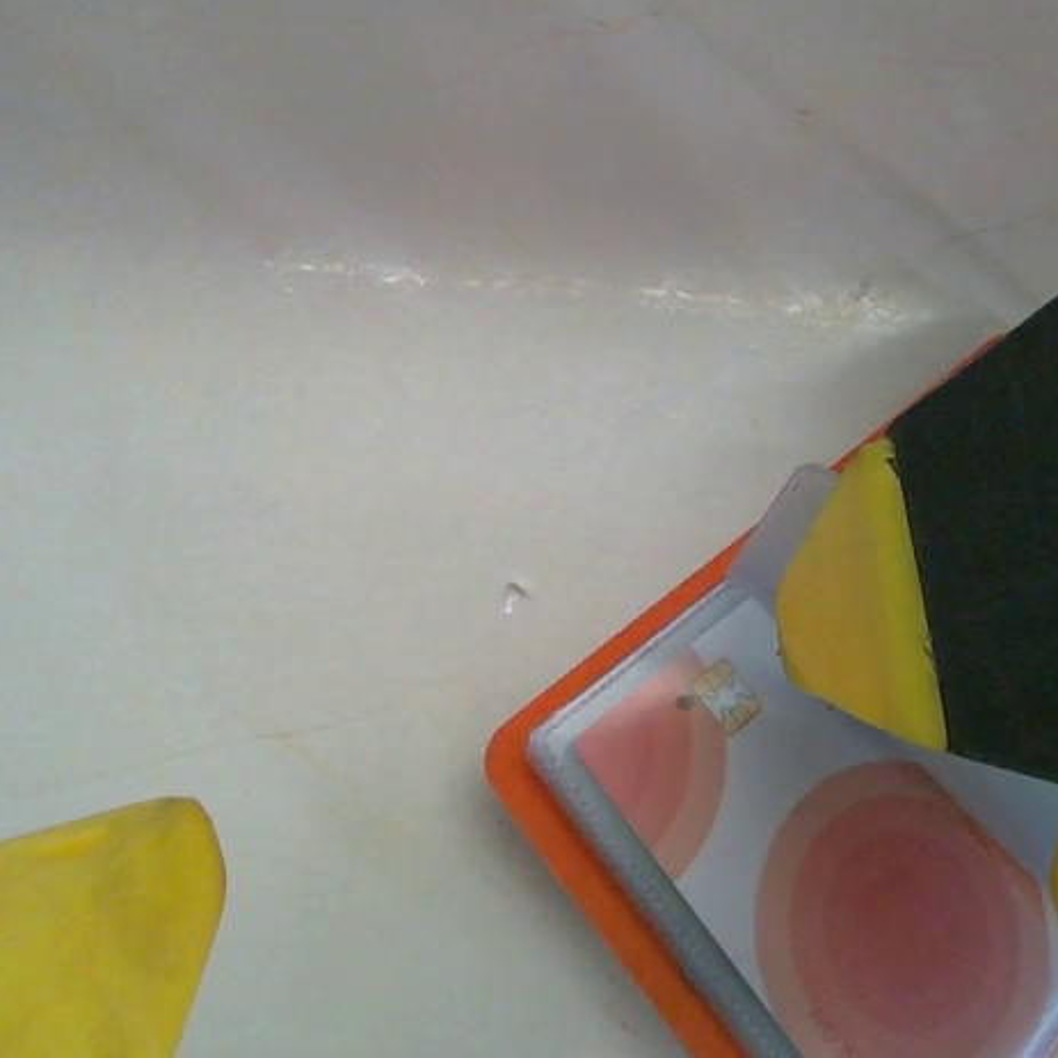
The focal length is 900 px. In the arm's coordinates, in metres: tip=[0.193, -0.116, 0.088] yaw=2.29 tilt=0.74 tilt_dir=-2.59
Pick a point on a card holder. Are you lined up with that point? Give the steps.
Card holder: pixel (513, 766)
Spot straight below the gripper: (583, 812)
Gap right in the picture ≈ -0.013 m
Gap up in the picture ≈ 0.008 m
Picture right, in the arm's axes = (cos(yaw), sin(yaw)) = (cos(2.29), sin(2.29)) = (-0.659, 0.752)
Picture up, in the arm's axes = (-sin(yaw), cos(yaw)) = (-0.752, -0.659)
Move = gap right * picture right + gap up * picture up = -0.013 * (-0.659, 0.752) + 0.008 * (-0.752, -0.659) = (0.003, -0.015) m
Goal = tip + move = (0.193, -0.116) + (0.003, -0.015) = (0.196, -0.131) m
Distance to move = sqrt(0.003^2 + (-0.015)^2) = 0.015 m
Lined up (within 0.02 m)? 0.015 < 0.02, so yes
